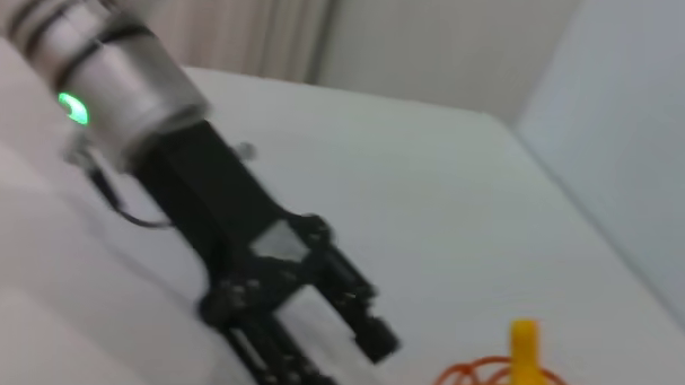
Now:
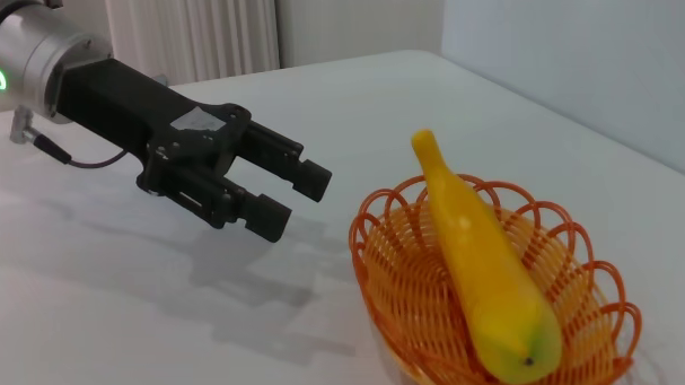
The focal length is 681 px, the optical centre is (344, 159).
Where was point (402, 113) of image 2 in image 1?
[463, 199]
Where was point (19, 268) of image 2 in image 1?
[18, 290]
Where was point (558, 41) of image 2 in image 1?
[655, 190]
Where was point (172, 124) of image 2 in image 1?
[253, 246]
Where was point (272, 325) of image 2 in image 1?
out of view
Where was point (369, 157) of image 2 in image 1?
[421, 254]
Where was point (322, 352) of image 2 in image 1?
out of view
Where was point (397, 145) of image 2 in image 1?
[453, 246]
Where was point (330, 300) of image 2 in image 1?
out of view
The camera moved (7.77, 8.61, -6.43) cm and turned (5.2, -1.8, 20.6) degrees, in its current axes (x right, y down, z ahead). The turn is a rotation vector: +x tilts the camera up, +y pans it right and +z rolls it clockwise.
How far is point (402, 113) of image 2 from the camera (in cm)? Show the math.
Same point in image 1: (463, 199)
Lens distortion: small
Without the rotation = (463, 199) rotated by (-5.2, 1.8, -20.6) degrees = (503, 212)
Parallax in x = 503 - 402 = 101 px
Pixels from centre = 503 - 344 = 159 px
Depth = (focal length × move right - pixels from centre × move ahead) / parallax = (681 × 7.77 - 159 × (-6.43)) / 101 = (5291.37 - (-1022.37)) / 101 = 6313.74 / 101 = 62.5 cm
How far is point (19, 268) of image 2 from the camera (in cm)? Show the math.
Same point in image 1: (18, 290)
Lens distortion: small
Without the rotation = (18, 290) rotated by (-5.2, 1.8, -20.6) degrees = (113, 457)
Parallax in y = 457 - 268 = 189 px
Pixels from centre = 457 - 159 = 298 px
Depth = (focal length × move down - pixels from centre × move ahead) / parallax = (681 × 8.61 - 298 × (-6.43)) / 189 = (5863.41 - (-1916.14)) / 189 = 7779.55 / 189 = 41.2 cm
